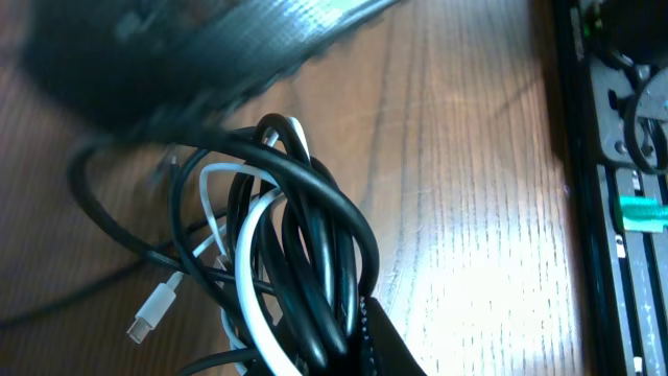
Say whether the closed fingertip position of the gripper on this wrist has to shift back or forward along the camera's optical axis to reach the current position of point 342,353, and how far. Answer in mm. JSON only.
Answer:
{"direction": "back", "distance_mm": 26}

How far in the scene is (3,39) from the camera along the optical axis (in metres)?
0.21

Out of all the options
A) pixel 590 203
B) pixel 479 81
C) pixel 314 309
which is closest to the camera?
pixel 314 309

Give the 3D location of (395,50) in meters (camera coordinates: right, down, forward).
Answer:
(0.043, -0.103, 0.251)

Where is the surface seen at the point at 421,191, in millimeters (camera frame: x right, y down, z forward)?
(56, 2, 226)

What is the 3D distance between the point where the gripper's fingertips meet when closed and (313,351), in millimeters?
28

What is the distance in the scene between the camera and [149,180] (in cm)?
20.4

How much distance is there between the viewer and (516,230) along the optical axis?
0.23 meters

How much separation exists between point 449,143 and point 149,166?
19.7 centimetres

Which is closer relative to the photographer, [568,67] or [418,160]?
[418,160]

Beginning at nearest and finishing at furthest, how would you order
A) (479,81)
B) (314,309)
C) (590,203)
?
(314,309)
(590,203)
(479,81)

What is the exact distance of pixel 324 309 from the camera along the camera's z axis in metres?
0.07

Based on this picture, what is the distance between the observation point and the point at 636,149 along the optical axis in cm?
22.0

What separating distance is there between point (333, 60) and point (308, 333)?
0.693ft

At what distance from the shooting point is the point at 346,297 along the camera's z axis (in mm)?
76

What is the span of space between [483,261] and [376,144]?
0.10 m

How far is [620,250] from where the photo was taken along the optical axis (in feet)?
0.71

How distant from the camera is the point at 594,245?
0.22 m

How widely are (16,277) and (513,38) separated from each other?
0.37 metres

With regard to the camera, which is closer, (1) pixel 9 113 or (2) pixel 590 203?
(1) pixel 9 113

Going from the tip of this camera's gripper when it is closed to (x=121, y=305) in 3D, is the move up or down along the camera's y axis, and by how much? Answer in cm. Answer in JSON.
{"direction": "down", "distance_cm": 3.0}

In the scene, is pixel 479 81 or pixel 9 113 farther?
pixel 479 81

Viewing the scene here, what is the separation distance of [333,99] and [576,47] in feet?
0.62

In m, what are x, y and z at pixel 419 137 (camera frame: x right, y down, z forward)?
(0.057, -0.036, 0.236)

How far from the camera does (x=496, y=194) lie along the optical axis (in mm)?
233

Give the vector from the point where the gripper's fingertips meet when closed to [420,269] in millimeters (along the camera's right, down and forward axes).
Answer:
(53, 17, 118)

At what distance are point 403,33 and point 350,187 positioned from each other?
129 millimetres
